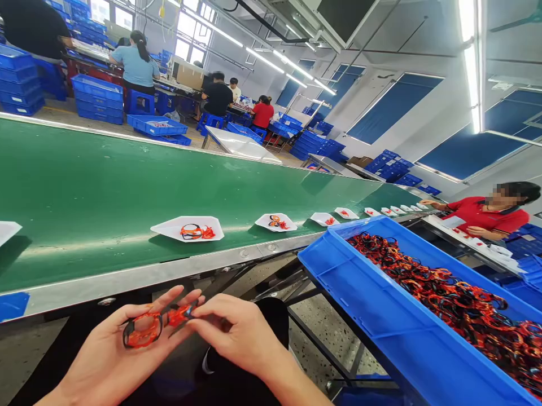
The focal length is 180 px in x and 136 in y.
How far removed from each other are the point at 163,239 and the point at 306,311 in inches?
46.23

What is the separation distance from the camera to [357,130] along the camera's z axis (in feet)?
25.104

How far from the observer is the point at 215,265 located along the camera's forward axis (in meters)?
0.321

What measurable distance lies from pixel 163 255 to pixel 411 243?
72.0 centimetres

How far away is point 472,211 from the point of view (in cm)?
173.6

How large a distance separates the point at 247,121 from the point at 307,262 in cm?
546.6

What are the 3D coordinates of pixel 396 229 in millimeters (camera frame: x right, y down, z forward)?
(419, 118, 639)

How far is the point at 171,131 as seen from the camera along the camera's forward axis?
2220mm

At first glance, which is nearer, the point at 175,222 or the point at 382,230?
the point at 175,222

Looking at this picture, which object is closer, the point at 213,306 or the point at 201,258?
the point at 213,306

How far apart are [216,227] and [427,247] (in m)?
0.648

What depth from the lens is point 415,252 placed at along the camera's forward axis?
2.002ft

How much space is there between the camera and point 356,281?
35.7 centimetres

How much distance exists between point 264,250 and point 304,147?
4732 millimetres

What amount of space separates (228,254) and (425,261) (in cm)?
62.6

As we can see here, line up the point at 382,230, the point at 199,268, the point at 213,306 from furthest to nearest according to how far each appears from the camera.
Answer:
the point at 382,230 > the point at 199,268 > the point at 213,306

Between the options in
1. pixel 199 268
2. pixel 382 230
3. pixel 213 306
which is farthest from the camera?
pixel 382 230

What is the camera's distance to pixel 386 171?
644.3 cm

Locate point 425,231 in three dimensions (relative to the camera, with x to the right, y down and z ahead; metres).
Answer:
(1.334, 0.334, 1.679)

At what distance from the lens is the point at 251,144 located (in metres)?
5.382

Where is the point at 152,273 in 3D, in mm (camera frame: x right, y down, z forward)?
(-186, 146, 257)

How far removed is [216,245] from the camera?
0.367 m
